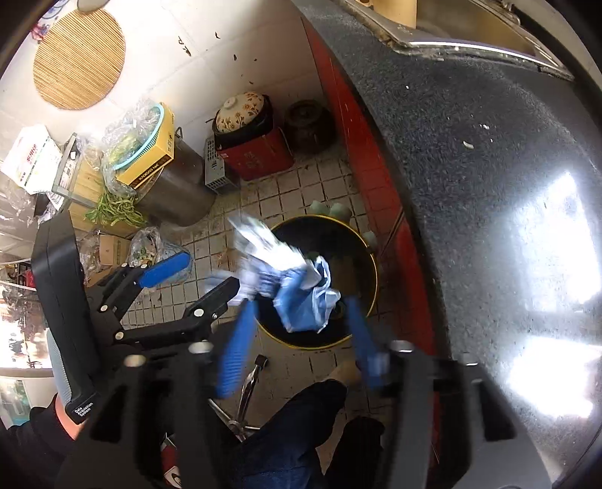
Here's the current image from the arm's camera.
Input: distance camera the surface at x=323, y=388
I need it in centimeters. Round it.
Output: About 64 cm.
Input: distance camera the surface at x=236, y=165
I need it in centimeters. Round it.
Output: About 93 cm.
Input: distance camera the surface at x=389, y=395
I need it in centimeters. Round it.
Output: About 6 cm.
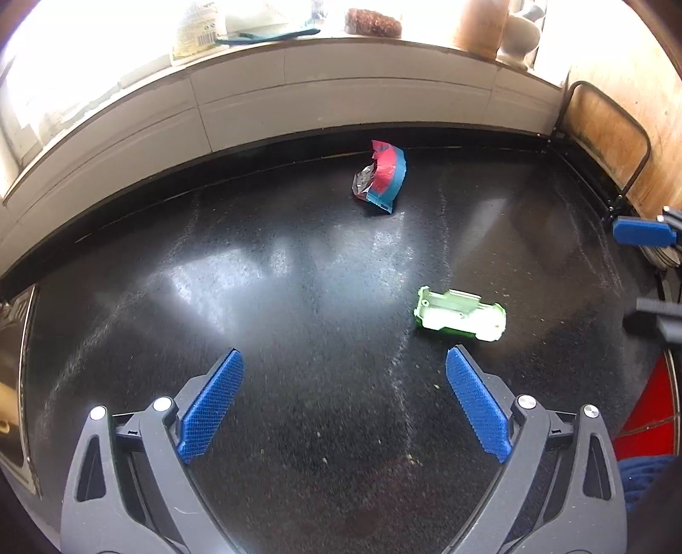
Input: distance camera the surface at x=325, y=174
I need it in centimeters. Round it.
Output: About 32 cm.
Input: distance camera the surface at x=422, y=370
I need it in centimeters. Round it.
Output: About 20 cm.
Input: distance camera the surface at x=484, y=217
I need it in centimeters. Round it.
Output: About 29 cm.
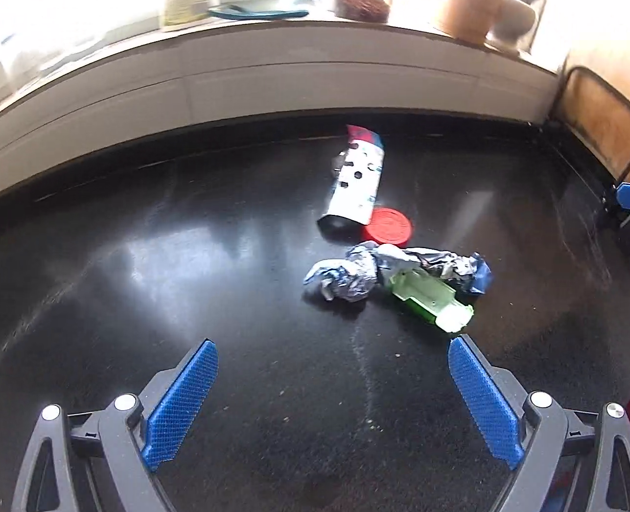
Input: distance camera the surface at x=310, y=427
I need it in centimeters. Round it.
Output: About 20 cm.
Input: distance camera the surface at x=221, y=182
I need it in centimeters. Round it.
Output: About 35 cm.
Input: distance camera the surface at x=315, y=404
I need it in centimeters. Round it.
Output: About 21 cm.
